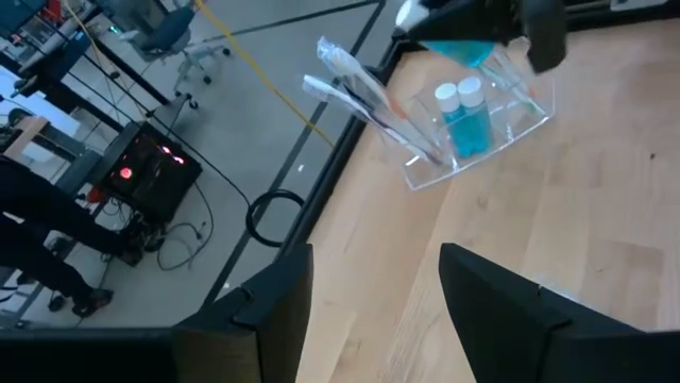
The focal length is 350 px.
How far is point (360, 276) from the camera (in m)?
0.390
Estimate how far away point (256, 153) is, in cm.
224.2
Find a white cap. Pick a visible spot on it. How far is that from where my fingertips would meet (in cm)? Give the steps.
Where the fingertips would meet: pixel (374, 255), depth ~ 11.0 cm
White cap: pixel (471, 94), depth ~ 34.0 cm
Ahead = object depth - fingertip depth = 34.0 - 11.0 = 23.0 cm
Right of the fingertips ~ 11.7 cm
Down from the fingertips ~ -11.9 cm
Total distance = sqrt(ahead**2 + right**2 + down**2) = sqrt(23.0**2 + 11.7**2 + (-11.9)**2) = 28.4 cm
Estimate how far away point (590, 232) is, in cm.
30.4
